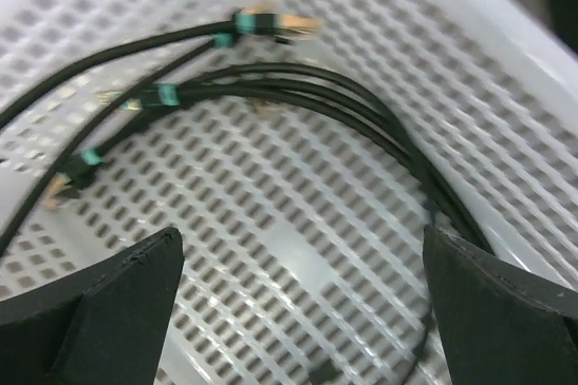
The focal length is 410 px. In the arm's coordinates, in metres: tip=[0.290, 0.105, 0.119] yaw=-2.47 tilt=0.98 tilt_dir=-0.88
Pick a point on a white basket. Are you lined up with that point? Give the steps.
White basket: pixel (300, 219)
Where the gripper would land if it went straight down: (308, 232)
Offset right in the picture ≈ -0.004 m
Offset up in the picture ≈ 0.007 m
Picture right, in the arm's axes = (cos(yaw), sin(yaw)) = (cos(-2.47), sin(-2.47)) = (-0.783, -0.622)
Picture up, in the arm's axes = (-sin(yaw), cos(yaw)) = (0.622, -0.783)
Move = offset right · picture right + offset up · picture up = -0.004 · (-0.783, -0.622) + 0.007 · (0.622, -0.783) = (0.007, -0.003) m
Goal = tip + move = (0.290, 0.105) + (0.007, -0.003) = (0.297, 0.102) m
Length of the move = √(0.007² + (-0.003)²) = 0.008 m
Lined up (within 0.02 m)? 0.008 < 0.02, so yes
